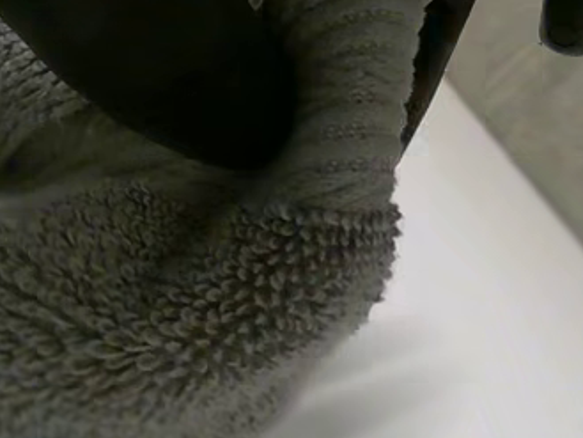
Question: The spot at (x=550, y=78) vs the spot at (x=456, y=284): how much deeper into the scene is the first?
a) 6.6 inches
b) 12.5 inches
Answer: a) 6.6 inches

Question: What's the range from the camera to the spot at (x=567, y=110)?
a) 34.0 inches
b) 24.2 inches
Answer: b) 24.2 inches

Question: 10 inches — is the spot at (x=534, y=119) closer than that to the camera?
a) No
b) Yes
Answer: a) No

